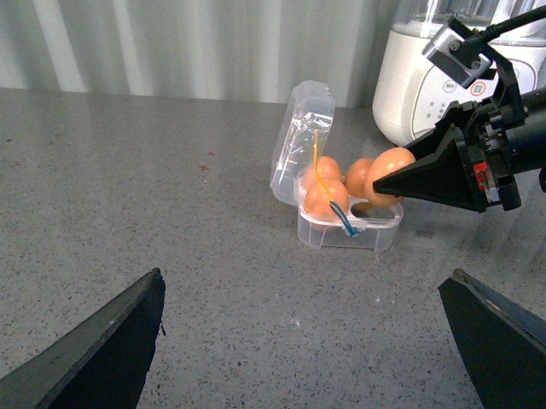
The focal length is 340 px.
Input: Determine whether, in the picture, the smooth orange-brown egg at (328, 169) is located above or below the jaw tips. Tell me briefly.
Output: The smooth orange-brown egg at (328, 169) appears above the jaw tips in the picture.
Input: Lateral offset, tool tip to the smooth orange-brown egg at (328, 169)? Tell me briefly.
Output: 49 mm to the right or so.
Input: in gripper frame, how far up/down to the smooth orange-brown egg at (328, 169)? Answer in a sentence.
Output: Shift 68 mm down.
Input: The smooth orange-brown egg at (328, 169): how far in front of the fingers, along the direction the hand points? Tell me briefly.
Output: Still 241 mm.
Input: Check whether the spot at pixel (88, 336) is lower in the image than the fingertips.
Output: Yes.
